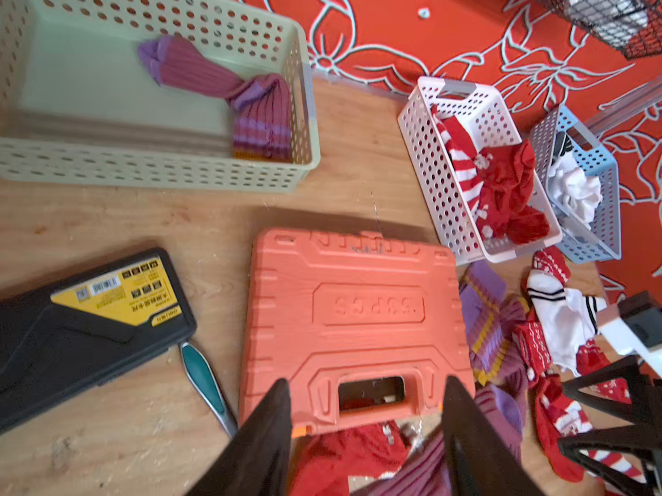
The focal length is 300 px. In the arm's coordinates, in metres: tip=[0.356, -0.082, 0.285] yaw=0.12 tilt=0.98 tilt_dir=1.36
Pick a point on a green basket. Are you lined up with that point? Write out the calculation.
Green basket: at (121, 169)
Where the gripper would land if lowered vertically: (254, 377)
Error right in the picture ~ -0.154 m
Error up in the picture ~ 0.170 m
Picture right, in the arm's axes = (cos(yaw), sin(yaw)) = (cos(0.12), sin(0.12)) = (0.993, 0.120)
Picture up, in the arm's axes = (-sin(yaw), cos(yaw)) = (-0.120, 0.993)
Move = error right * picture right + error up * picture up = -0.154 * (0.993, 0.120) + 0.170 * (-0.120, 0.993) = (-0.173, 0.150) m
New position = tip + move = (0.356, -0.082) + (-0.173, 0.150) = (0.183, 0.068) m
Distance to move = sqrt((-0.173)**2 + 0.150**2) = 0.229 m
Lined up (within 0.02 m)? 0.229 >= 0.02, so no
